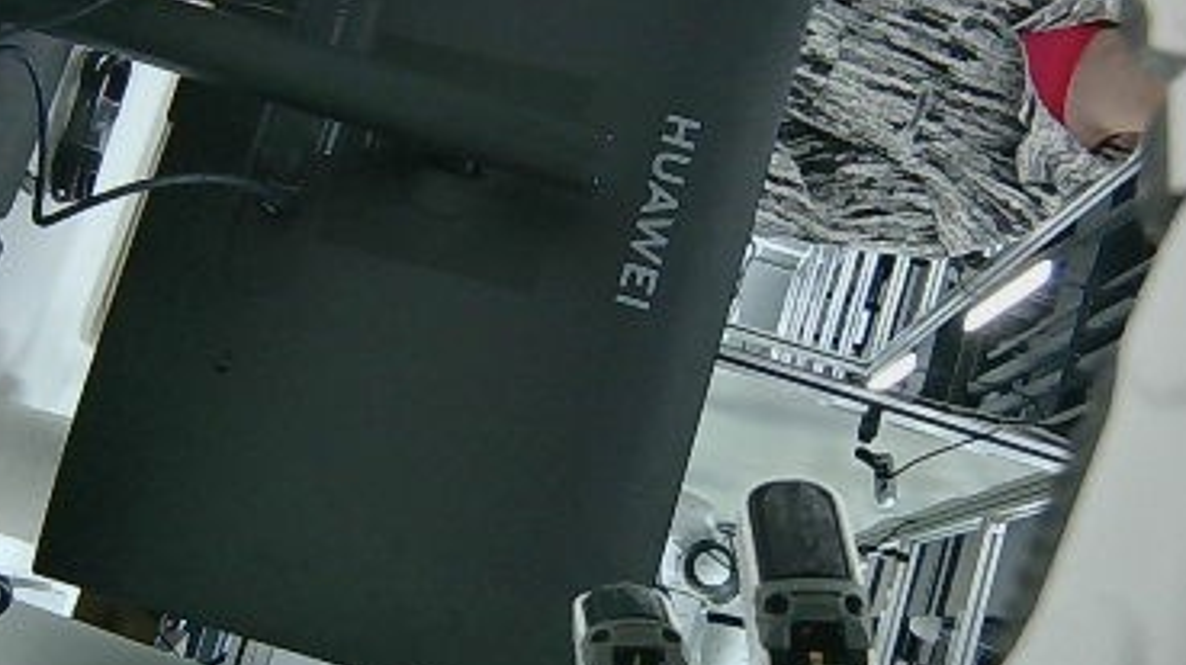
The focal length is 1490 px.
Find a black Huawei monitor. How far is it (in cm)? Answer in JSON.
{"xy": [390, 412], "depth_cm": 75.5}
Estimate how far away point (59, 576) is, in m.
0.77
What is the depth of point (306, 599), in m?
0.74
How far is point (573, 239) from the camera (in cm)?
76.7
